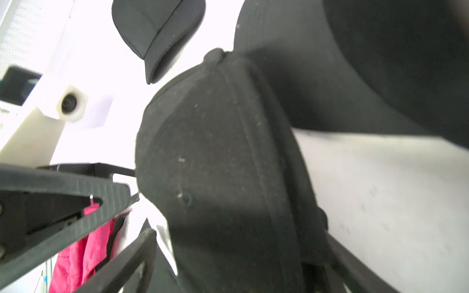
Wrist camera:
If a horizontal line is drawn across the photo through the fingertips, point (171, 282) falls below it.
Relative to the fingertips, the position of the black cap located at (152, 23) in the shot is higher.
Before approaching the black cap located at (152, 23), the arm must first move 5.7 in to the left and 5.3 in up.
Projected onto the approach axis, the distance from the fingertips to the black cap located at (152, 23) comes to 11.2 in.
